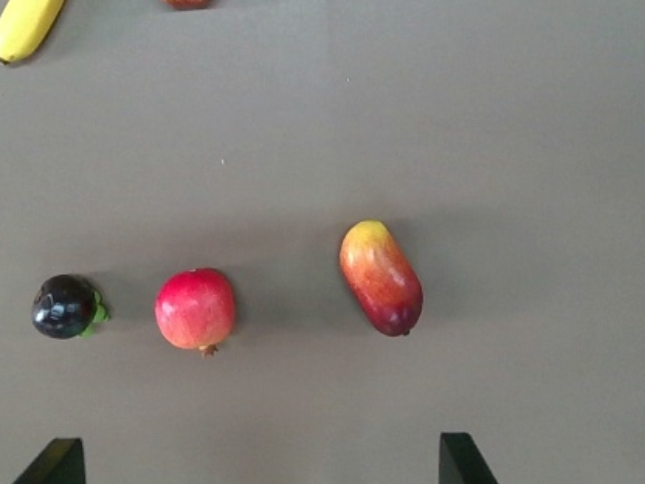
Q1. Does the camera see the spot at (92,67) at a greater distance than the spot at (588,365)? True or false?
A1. False

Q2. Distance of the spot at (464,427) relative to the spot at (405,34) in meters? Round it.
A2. Roughly 0.43m

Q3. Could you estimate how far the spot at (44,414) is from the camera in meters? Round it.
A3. Roughly 0.65m

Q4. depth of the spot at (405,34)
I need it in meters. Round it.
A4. Roughly 0.57m

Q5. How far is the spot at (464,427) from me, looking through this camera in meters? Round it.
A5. Roughly 0.68m

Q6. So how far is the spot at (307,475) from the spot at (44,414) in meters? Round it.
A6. Roughly 0.30m

